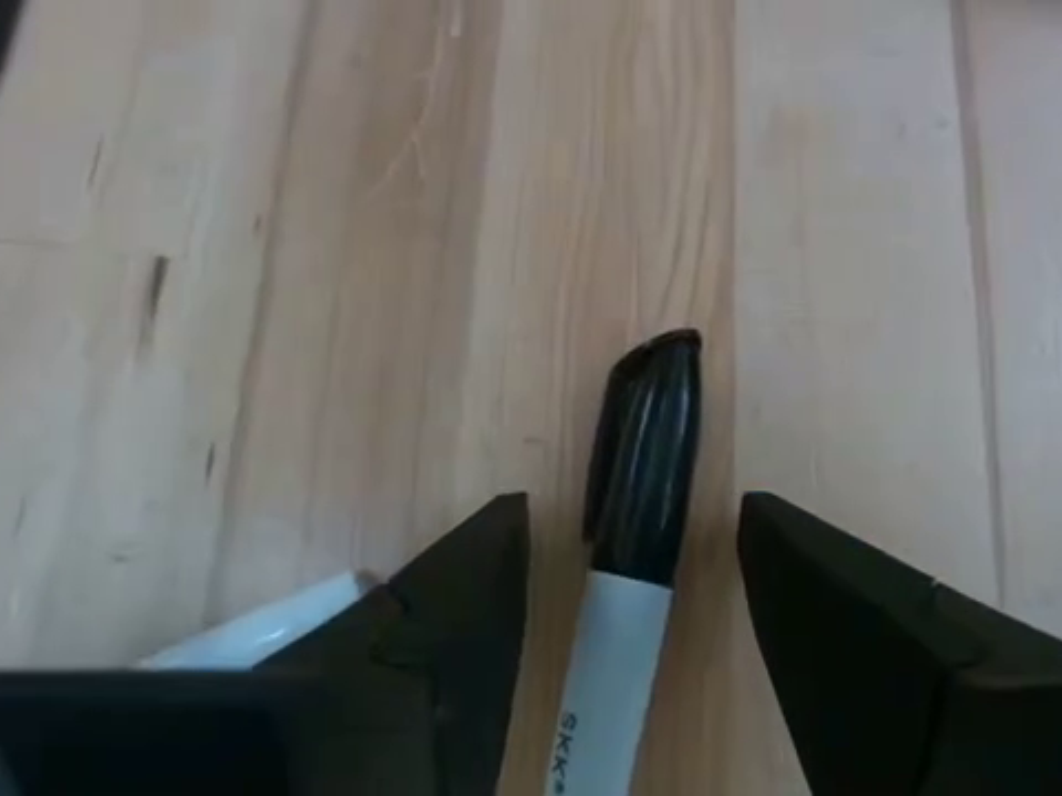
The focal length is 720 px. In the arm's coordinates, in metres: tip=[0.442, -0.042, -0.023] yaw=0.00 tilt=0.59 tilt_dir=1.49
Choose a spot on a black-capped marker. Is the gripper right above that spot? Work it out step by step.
Black-capped marker: at (636, 478)
Spot straight below the gripper: (641, 529)
Gap right in the image ≈ -0.004 m
Gap up in the image ≈ 0.005 m
Image right, in the arm's axes = (cos(yaw), sin(yaw)) = (cos(0.00), sin(0.00)) = (1.000, 0.000)
Image up, in the arm's axes = (-sin(yaw), cos(yaw)) = (0.000, 1.000)
Move = gap right × image right + gap up × image up = -0.004 × (1.000, 0.000) + 0.005 × (0.000, 1.000) = (-0.004, 0.005) m
Target = tip + move = (0.442, -0.042) + (-0.004, 0.005) = (0.438, -0.037) m
Distance to move = √((-0.004)² + 0.005²) = 0.006 m
Lined up (within 0.02 m)? 0.006 < 0.02, so yes
